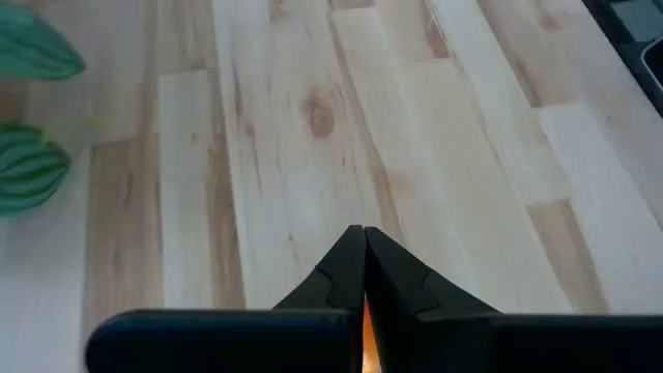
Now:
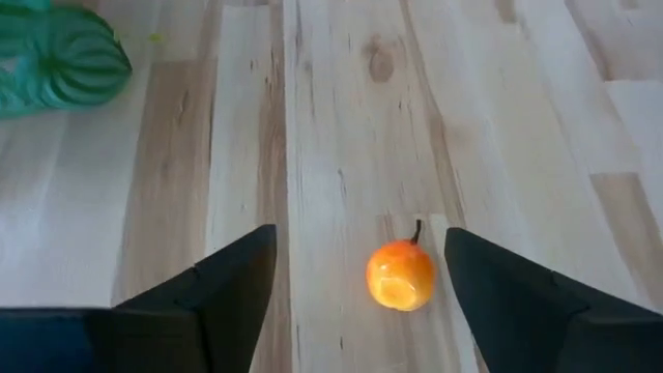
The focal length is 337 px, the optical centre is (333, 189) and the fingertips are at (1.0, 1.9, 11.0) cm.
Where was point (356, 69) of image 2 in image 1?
[298, 127]
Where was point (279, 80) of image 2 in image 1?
[222, 148]
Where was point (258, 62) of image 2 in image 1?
[200, 132]
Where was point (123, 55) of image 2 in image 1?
[59, 151]
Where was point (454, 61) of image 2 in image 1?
[392, 106]
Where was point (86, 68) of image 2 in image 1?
[21, 176]
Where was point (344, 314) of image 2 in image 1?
out of view
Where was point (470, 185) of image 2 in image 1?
[417, 233]
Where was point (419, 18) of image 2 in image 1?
[355, 63]
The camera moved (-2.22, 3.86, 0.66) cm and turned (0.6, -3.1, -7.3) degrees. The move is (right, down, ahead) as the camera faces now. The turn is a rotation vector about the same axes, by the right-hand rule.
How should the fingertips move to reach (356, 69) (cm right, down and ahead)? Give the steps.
In image 1: (298, 127)
Lens distortion: small
Corrected for the turn = (298, 127) rotated by (-0.6, 3.1, 7.3) degrees = (324, 128)
Shift in y = 128 - 69 = 59 px
Pixels from centre = 128 - 189 = -61 px
Depth = (focal length · move down - pixels from centre · move ahead) / shift = (337 · 3.86 - (-61) · 0.66) / 59 = (1300.82 - (-40.26)) / 59 = 1341.08 / 59 = 22.7 cm
Right of the camera = (x - centre x) · depth / focal length = (356 - 333) · 22.7 / 337 = 1.5 cm
Down from the camera = (y - centre y) · depth / focal length = (69 - 189) · 22.7 / 337 = -8.1 cm
From the fingertips = (right, down, depth) - fingertips = (1.5, -8.1, 22.7) - (1.0, 1.9, 11.0) = (0.5, -10.0, 11.7) cm
If I closed now, would that point be between the fingertips? no
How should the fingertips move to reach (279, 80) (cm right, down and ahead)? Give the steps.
In image 1: (222, 148)
Lens distortion: small
Corrected for the turn = (222, 148) rotated by (-0.6, 3.1, 7.3) degrees = (248, 140)
Shift in y = 140 - 80 = 60 px
Pixels from centre = 140 - 189 = -49 px
Depth = (focal length · move down - pixels from centre · move ahead) / shift = (337 · 3.86 - (-49) · 0.66) / 60 = (1300.82 - (-32.34)) / 60 = 1333.16 / 60 = 22.2 cm
Right of the camera = (x - centre x) · depth / focal length = (279 - 333) · 22.2 / 337 = -3.6 cm
Down from the camera = (y - centre y) · depth / focal length = (80 - 189) · 22.2 / 337 = -7.2 cm
From the fingertips = (right, down, depth) - fingertips = (-3.6, -7.2, 22.2) - (1.0, 1.9, 11.0) = (-4.6, -9.1, 11.2) cm
If I closed now, would that point be between the fingertips? no
